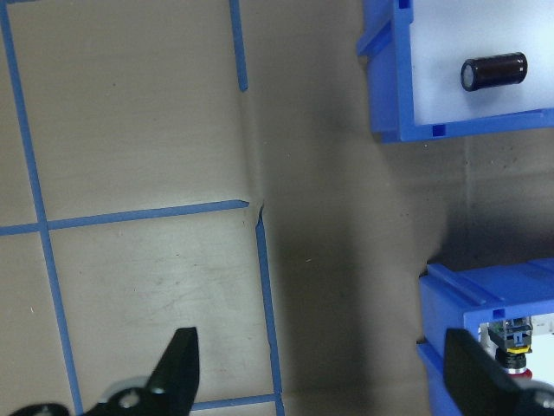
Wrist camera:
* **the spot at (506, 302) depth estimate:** 345 millimetres.
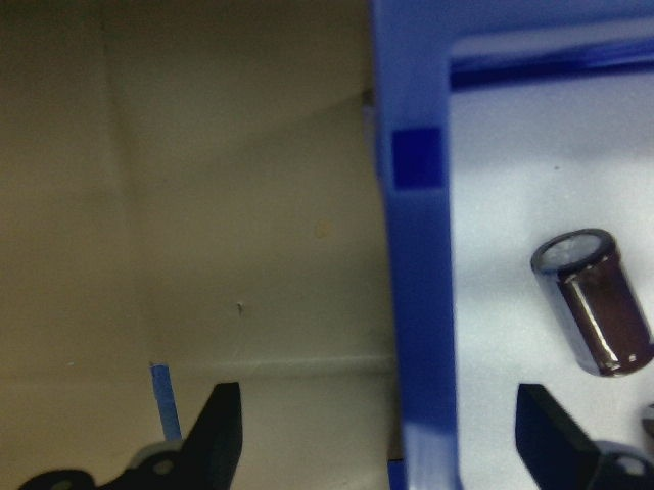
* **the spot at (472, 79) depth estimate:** 185 millimetres.
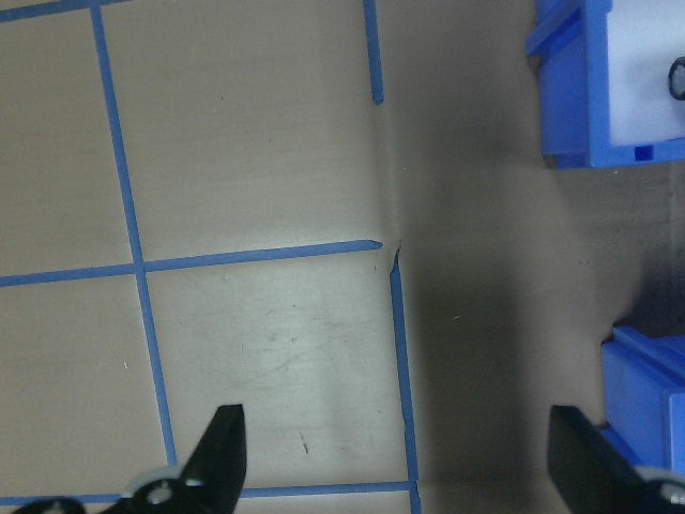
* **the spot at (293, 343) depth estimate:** 469 millimetres.
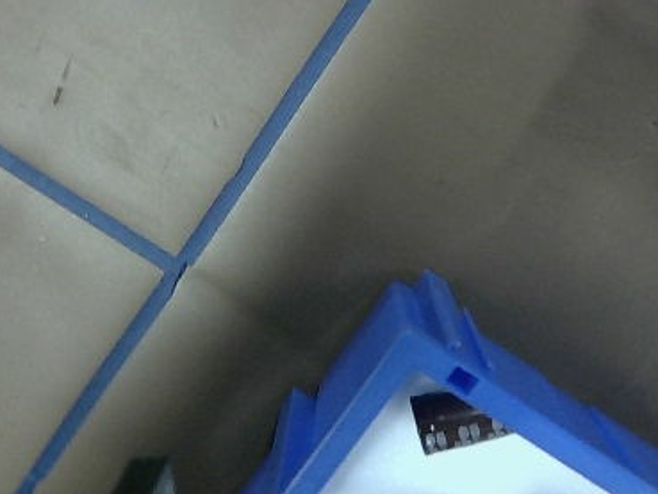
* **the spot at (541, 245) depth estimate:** 433 millimetres.
